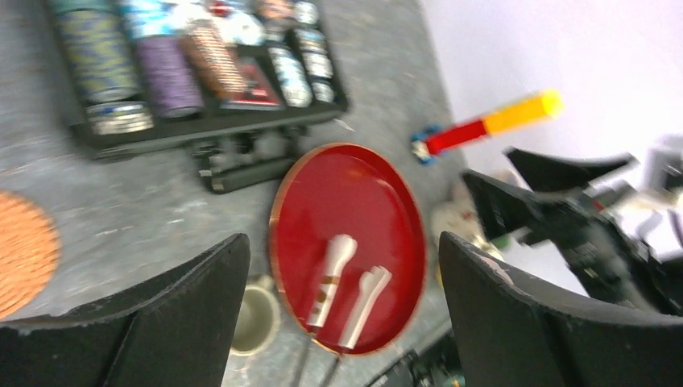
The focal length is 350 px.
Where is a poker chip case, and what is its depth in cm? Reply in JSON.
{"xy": [167, 84], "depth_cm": 32.0}
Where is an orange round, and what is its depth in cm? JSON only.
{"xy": [29, 238], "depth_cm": 28.4}
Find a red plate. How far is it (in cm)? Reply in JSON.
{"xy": [345, 195], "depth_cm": 53.0}
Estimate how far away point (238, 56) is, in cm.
39.5
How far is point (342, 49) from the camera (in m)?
0.59
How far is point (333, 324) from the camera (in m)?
0.47
